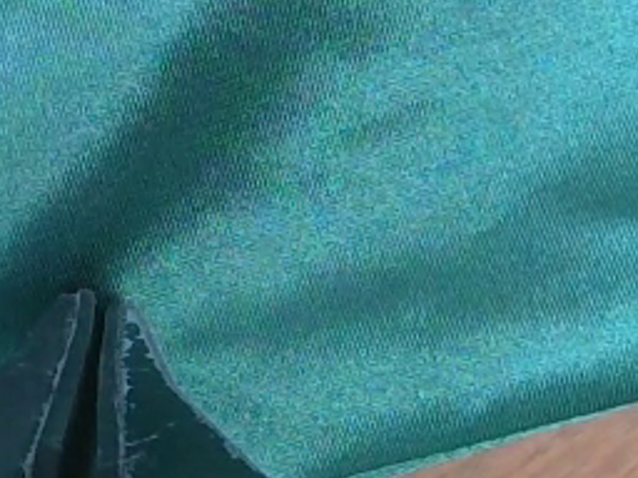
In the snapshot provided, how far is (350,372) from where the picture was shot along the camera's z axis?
0.160 m

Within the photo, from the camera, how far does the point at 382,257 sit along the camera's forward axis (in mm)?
156

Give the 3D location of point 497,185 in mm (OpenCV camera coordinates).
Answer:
(27, -9, 157)

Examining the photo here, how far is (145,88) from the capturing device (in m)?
0.140

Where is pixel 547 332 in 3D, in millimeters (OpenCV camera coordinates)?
(36, 15, 165)

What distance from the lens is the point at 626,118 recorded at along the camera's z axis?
159mm

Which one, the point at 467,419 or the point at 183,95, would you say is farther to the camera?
the point at 467,419

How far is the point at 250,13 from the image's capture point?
14.1 centimetres

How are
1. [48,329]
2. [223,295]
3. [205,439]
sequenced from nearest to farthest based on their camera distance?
[205,439]
[48,329]
[223,295]

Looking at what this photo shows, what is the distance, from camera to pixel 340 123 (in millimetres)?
150

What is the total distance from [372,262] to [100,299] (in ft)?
0.140

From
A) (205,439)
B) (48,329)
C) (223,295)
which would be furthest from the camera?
(223,295)

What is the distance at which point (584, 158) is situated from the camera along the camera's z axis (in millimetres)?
159

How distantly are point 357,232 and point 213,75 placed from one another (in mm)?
33

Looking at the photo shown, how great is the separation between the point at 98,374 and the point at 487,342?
71 mm

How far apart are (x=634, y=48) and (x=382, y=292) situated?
54 mm

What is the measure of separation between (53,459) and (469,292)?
8.9cm

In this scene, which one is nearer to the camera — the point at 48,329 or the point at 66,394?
the point at 66,394

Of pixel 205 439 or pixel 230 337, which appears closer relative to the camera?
pixel 205 439

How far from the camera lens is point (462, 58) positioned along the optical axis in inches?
5.97

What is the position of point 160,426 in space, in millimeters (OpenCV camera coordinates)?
(-15, 18, 94)

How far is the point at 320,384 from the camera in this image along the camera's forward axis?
0.159 m
